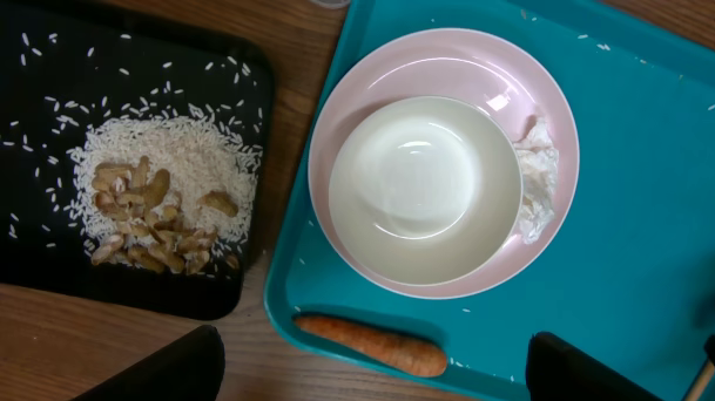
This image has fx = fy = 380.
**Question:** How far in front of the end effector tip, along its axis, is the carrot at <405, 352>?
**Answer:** About 14.5 cm.

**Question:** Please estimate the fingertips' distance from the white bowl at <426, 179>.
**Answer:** Roughly 19.4 cm.

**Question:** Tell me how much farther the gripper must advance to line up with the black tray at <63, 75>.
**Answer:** The black tray at <63, 75>: 19.9 cm.

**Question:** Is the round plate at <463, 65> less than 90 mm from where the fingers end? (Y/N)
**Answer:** N

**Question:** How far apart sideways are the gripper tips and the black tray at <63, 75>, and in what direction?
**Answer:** Something like 21.2 cm to the left.

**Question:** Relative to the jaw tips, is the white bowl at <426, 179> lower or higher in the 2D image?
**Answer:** In the 2D image, the white bowl at <426, 179> appears higher than the jaw tips.

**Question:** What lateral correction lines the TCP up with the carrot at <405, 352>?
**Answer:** About 2.3 cm to the right, I think.

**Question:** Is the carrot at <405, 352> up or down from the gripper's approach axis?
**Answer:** In the tool frame, pointing straight at the carrot at <405, 352> requires the gripper to move down.

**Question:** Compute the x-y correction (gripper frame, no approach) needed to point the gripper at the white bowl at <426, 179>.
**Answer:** In the gripper frame, pointing the fingers straight at the white bowl at <426, 179> calls for a shift of 3.6 cm to the right and 2.9 cm down.

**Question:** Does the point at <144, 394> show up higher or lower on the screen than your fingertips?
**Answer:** The point at <144, 394> is lower in the photo.

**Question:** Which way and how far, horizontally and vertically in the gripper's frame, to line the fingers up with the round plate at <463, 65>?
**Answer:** It's 5.8 cm to the right and 4.8 cm up.

